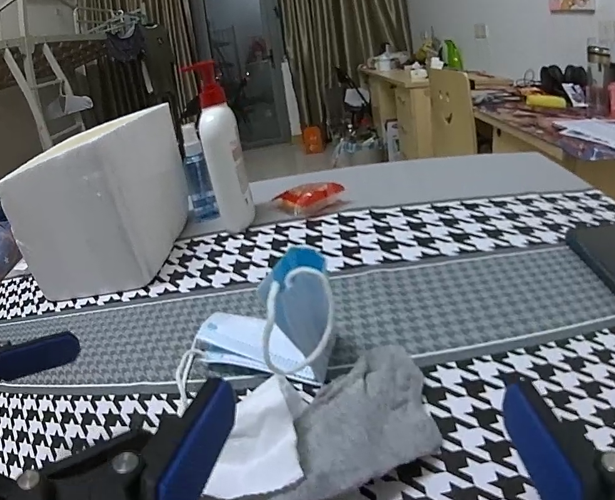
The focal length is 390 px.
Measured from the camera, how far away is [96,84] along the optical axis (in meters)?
3.385

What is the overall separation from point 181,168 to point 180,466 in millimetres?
455

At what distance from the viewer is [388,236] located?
0.373m

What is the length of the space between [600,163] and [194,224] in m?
0.702

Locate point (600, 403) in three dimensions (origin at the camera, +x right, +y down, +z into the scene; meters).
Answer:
(0.168, 0.088, 0.161)

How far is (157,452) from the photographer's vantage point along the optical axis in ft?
0.254

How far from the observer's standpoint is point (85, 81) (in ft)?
10.907

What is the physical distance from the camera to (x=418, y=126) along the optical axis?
1.731m

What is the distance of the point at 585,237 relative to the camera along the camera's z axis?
11.31 inches

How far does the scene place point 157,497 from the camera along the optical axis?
6.4cm

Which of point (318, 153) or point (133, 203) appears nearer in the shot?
point (133, 203)

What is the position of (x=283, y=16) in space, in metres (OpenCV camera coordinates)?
(-0.323, -2.283, 3.261)

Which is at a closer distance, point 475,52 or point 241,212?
point 241,212

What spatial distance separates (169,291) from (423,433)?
278 millimetres

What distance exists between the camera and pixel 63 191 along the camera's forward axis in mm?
318

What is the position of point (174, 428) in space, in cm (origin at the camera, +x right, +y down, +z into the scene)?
(-3.6, 4.4, 8.7)

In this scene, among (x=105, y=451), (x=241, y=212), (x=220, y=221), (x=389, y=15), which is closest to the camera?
(x=105, y=451)

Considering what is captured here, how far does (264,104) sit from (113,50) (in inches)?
69.33

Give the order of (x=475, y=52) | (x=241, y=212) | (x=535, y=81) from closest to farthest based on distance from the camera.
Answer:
(x=241, y=212) < (x=535, y=81) < (x=475, y=52)

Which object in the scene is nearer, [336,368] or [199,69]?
[336,368]

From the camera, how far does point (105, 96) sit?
3.451 m

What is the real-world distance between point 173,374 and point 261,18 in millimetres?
3981

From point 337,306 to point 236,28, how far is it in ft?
13.034
